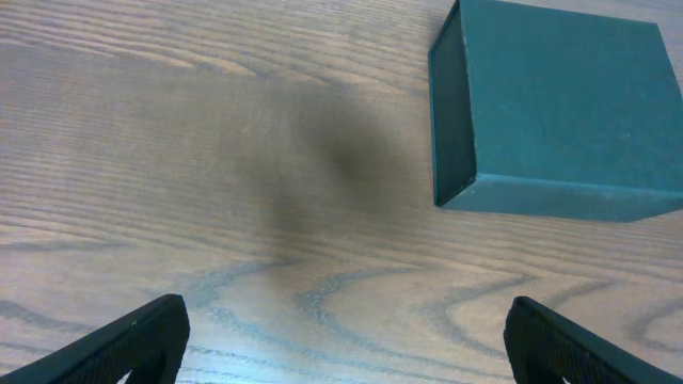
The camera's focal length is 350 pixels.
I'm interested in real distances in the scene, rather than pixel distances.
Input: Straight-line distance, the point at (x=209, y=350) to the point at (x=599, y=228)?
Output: Around 379 mm.
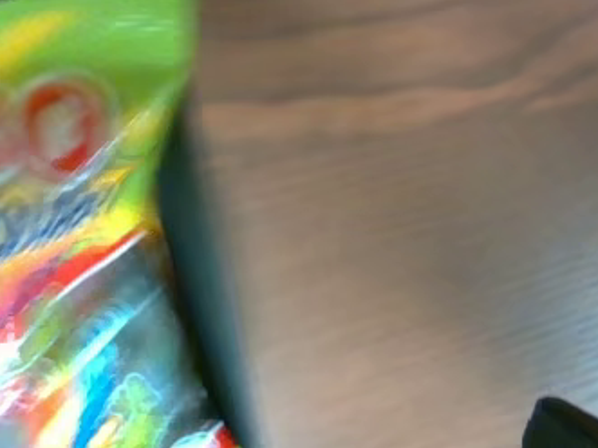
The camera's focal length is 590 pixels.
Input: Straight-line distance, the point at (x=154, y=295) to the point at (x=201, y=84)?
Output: Around 95 mm.
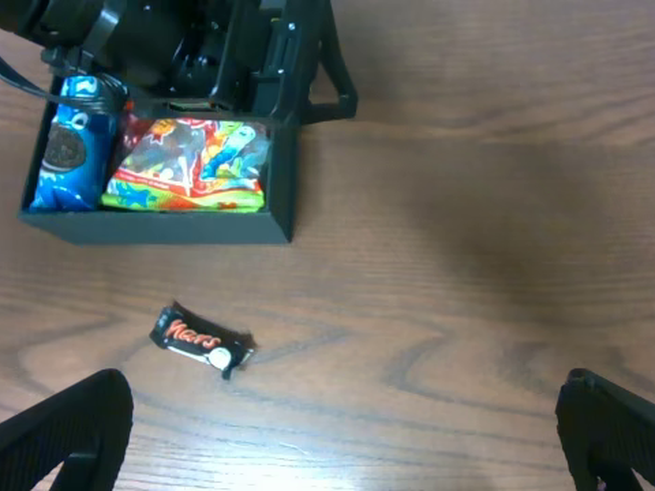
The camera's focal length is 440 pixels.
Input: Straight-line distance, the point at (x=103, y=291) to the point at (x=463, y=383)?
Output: Around 317 mm.
